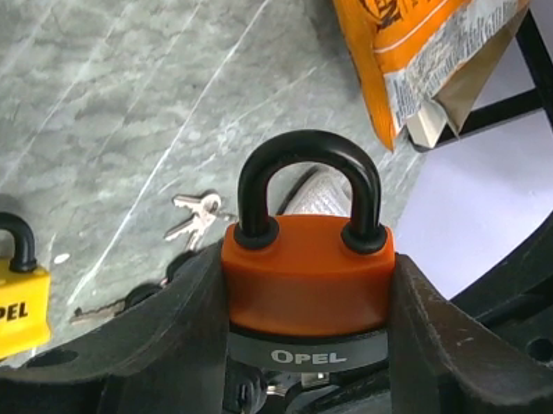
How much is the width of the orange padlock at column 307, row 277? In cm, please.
4.1 cm or so.

